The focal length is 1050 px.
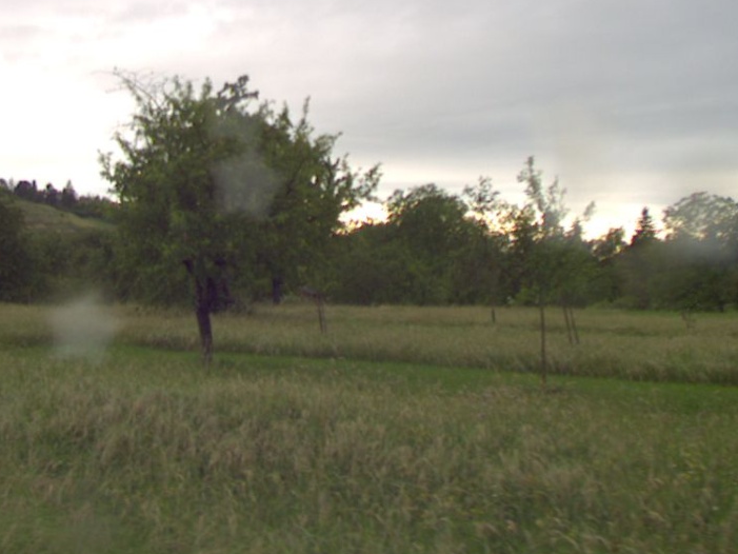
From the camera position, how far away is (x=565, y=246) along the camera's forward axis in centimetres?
1757

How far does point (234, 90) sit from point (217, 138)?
888 inches

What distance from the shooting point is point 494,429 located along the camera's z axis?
10787 millimetres

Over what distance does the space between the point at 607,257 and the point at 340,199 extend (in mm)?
6072

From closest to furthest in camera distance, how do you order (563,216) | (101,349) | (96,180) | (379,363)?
(563,216) < (96,180) < (379,363) < (101,349)

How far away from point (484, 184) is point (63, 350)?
1541 cm

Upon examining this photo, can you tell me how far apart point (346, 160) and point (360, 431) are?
42.9ft

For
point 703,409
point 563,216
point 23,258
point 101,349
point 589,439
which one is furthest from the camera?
point 23,258

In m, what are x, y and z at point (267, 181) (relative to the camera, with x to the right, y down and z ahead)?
(-2.07, -1.88, 21.31)

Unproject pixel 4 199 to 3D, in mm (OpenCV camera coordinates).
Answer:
(-23372, -4813, 64725)

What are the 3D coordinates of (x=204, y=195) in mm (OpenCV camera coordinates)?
(-3299, -1589, 20741)

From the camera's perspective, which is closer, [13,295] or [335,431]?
[335,431]

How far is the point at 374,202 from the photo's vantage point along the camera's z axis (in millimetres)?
22319

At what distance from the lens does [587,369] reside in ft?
76.6

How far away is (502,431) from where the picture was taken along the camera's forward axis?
1009 cm

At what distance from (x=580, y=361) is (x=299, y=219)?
714 centimetres

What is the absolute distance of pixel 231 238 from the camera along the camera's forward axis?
19880 mm

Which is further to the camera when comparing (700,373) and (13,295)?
(13,295)

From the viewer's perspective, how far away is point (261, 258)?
833 inches

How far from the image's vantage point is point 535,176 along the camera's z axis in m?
18.8

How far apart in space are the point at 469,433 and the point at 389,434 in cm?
88

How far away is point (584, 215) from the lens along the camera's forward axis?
17.1 metres
